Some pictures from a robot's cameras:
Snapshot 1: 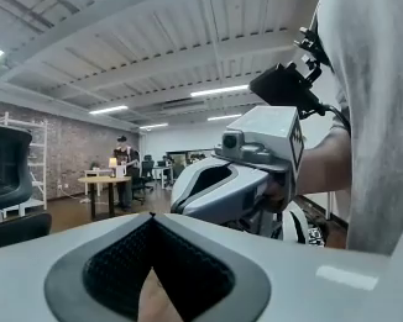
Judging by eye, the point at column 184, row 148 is 5.2 metres from the camera.
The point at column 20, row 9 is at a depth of 1.1 metres.
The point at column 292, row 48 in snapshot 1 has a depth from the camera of 2.9 metres.
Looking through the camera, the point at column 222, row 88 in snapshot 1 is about 3.8 metres away.
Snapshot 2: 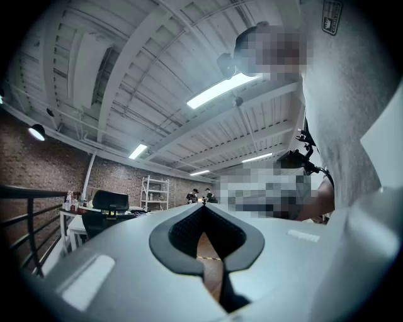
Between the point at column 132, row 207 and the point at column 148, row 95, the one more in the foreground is the point at column 148, row 95.
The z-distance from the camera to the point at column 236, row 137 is 3.2 metres.
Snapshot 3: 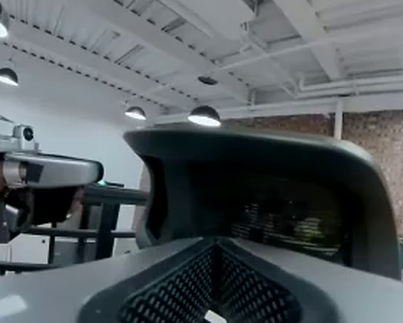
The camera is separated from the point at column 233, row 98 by 5.0 metres.
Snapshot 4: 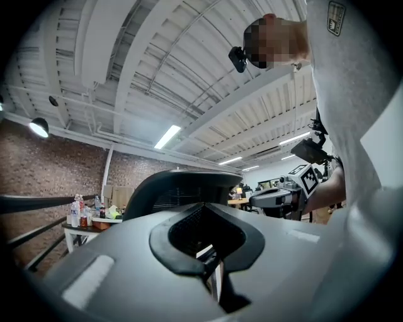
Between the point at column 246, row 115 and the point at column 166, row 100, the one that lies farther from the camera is the point at column 246, row 115.
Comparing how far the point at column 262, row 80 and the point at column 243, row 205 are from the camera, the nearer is the point at column 262, row 80.
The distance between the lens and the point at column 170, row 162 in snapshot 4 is 3.8 metres.
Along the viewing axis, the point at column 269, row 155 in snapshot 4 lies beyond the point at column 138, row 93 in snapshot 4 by 2.4 metres.
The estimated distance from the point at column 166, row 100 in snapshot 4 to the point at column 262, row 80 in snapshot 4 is 2.0 metres.
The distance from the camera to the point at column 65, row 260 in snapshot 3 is 6.0 metres.
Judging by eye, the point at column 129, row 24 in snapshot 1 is 2.0 metres from the camera.
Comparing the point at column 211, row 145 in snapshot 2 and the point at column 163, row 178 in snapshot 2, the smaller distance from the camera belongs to the point at column 211, row 145 in snapshot 2.
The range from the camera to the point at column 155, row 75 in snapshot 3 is 4.6 metres.
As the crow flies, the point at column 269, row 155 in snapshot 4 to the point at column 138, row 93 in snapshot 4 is 5.2 metres.
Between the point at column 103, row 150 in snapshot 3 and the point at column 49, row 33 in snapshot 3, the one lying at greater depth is the point at column 103, row 150 in snapshot 3.
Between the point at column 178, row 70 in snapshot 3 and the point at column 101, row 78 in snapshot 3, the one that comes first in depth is the point at column 178, row 70 in snapshot 3.
